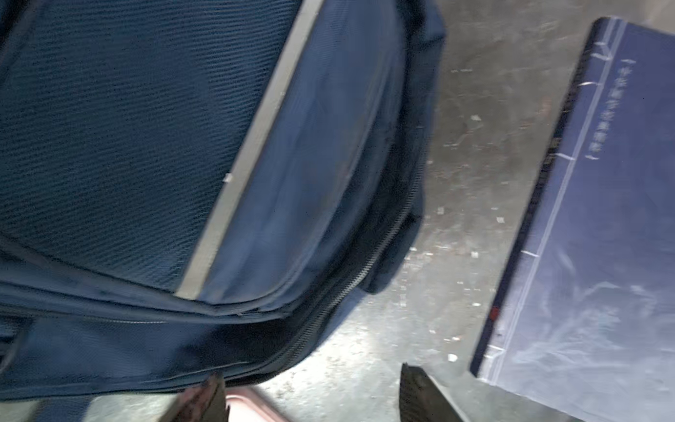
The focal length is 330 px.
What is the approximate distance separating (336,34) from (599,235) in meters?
0.17

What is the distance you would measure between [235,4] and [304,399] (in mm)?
260

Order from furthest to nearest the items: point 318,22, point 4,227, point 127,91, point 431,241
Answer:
point 431,241
point 318,22
point 127,91
point 4,227

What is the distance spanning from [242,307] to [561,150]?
0.584ft

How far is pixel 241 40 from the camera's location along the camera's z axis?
17.5 cm

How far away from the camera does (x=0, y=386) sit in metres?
0.14

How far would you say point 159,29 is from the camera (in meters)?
0.15

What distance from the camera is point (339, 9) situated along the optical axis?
201 mm

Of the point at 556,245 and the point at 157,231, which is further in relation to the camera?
the point at 556,245

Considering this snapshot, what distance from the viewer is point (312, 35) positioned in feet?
0.62

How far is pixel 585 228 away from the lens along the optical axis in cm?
17.0

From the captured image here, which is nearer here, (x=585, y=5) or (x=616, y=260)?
(x=616, y=260)

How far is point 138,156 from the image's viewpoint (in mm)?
146

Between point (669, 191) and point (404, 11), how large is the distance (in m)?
0.18

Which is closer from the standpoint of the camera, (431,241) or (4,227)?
(4,227)

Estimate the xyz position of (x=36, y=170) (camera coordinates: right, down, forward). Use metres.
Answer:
(-0.124, -0.016, 0.126)

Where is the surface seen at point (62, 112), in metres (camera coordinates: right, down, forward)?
(-0.118, -0.039, 0.132)

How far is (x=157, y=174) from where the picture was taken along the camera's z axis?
149mm

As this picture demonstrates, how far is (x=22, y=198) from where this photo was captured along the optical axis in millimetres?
124

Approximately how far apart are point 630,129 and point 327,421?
10.45 inches

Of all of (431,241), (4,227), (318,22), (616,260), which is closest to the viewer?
(4,227)

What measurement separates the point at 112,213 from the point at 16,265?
0.04 metres

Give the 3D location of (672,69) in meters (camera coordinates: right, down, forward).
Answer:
(0.158, -0.063, 0.164)
